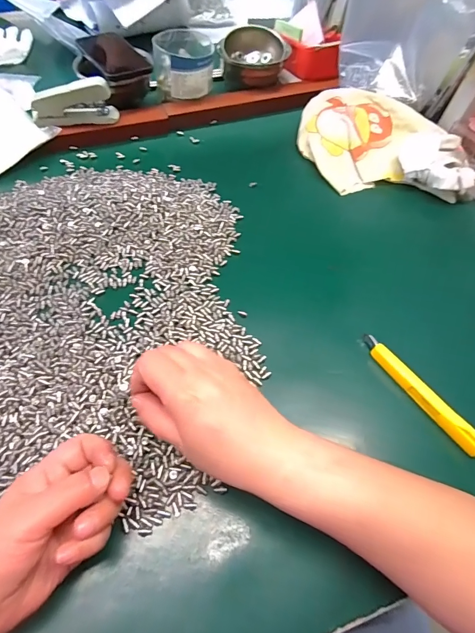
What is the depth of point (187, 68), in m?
0.572
